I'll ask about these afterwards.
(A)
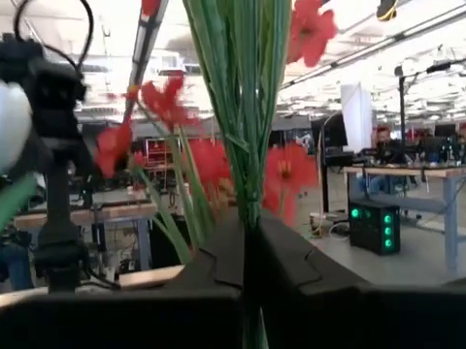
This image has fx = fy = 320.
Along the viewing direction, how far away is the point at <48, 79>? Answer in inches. 12.6
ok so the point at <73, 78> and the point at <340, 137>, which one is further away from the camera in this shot point at <340, 137>
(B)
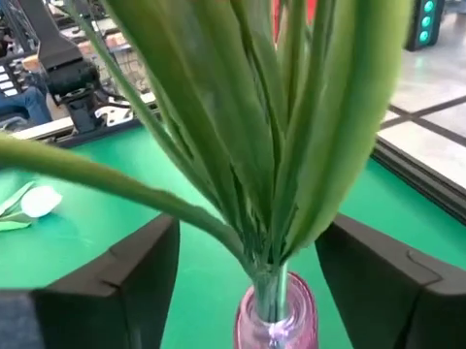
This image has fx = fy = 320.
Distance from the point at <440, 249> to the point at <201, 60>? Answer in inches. 11.3
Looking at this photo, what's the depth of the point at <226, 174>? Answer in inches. 3.3
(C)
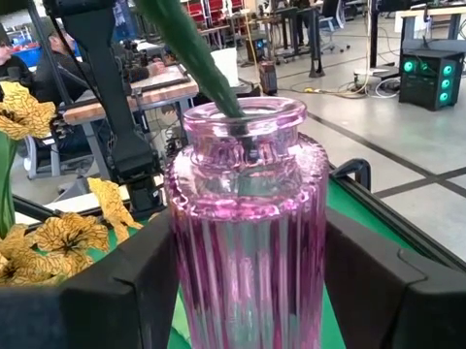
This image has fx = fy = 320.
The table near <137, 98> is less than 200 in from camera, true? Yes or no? yes
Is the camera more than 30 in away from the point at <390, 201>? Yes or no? yes
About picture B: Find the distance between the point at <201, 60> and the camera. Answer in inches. 2.7
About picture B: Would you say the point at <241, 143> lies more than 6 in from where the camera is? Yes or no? no
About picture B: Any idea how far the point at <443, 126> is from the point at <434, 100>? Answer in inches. 13.6
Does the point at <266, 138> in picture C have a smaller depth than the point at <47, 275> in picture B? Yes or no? yes
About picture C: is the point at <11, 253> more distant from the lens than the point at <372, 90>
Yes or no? no
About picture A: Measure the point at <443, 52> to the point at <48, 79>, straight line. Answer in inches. 198.4
